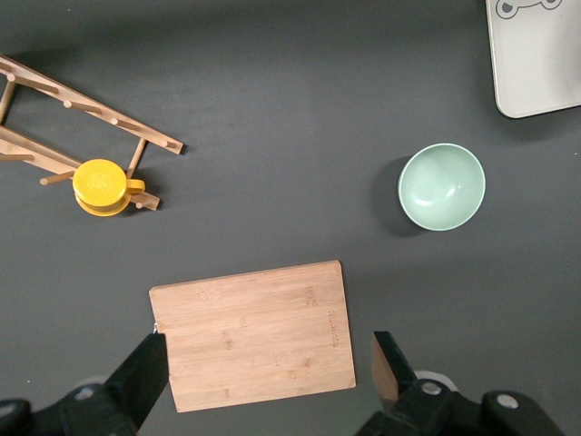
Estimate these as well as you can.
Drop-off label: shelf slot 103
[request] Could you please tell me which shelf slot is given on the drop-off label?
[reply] The label gives shelf slot 103.
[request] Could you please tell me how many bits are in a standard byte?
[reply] Eight bits.
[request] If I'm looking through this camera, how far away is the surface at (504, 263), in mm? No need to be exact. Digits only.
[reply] 616
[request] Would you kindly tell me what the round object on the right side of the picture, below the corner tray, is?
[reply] It is a pale green bowl.
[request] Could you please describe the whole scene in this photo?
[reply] A dark grey surface holds a rectangular wooden board, a pale green bowl and a wooden rack with a yellow mug on it. Part of a white tray with a line drawing shows in the top right corner. Black gripper parts are visible along the bottom edge.
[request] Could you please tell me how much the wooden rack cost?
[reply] I'm sorry, but the photo doesn't show what the rack cost.
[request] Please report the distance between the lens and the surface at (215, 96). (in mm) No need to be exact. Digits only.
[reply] 565
